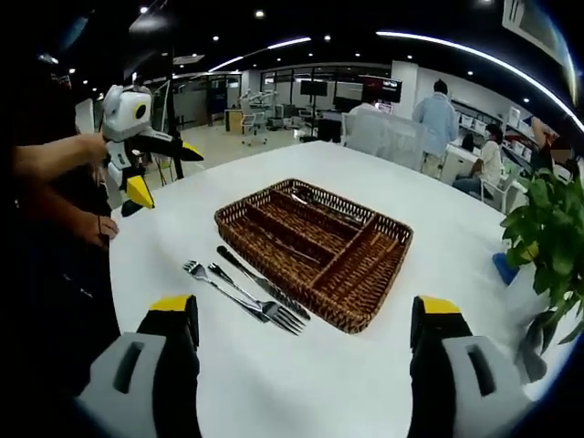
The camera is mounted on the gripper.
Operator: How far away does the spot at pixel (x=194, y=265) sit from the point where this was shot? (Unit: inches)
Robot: 12.2 in
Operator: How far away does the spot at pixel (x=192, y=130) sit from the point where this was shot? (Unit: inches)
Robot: 211.0 in
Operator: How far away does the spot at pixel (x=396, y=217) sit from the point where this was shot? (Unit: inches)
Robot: 19.4 in
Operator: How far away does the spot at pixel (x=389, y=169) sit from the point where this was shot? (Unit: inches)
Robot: 32.2 in
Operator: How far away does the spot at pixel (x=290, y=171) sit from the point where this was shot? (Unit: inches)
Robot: 28.3 in
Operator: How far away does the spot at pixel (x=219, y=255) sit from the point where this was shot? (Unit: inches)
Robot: 13.8 in
